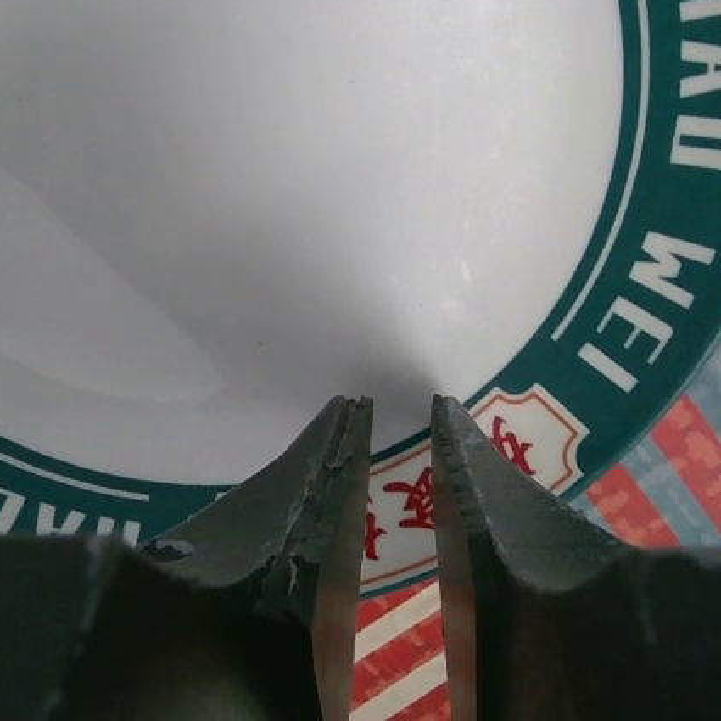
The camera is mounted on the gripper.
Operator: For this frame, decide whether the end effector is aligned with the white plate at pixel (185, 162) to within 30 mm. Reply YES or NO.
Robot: NO
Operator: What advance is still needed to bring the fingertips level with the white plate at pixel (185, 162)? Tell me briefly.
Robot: Estimated 22 mm.
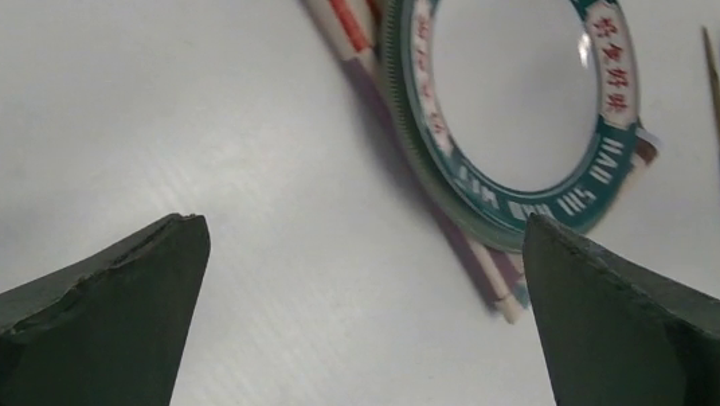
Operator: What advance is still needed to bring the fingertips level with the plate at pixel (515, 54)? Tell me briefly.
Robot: Estimated 196 mm.
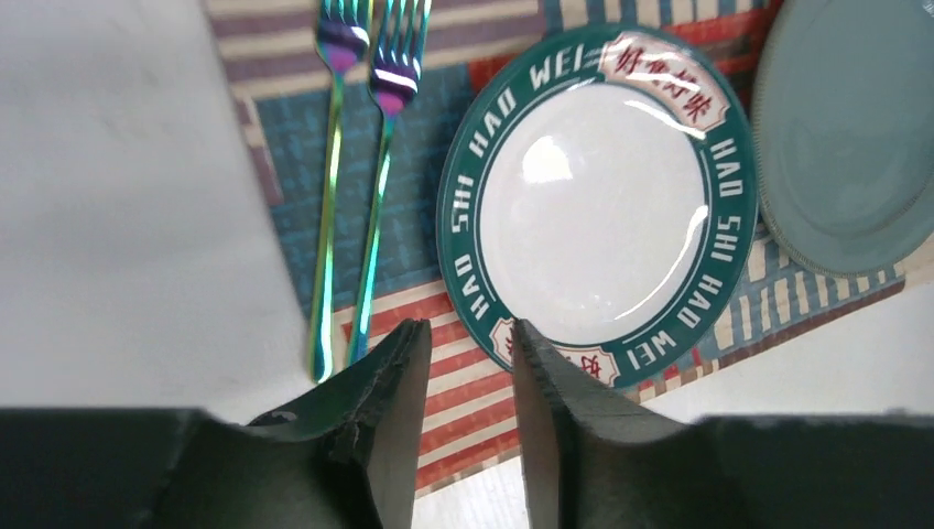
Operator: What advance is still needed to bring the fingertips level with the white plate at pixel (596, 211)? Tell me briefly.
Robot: Estimated 117 mm.
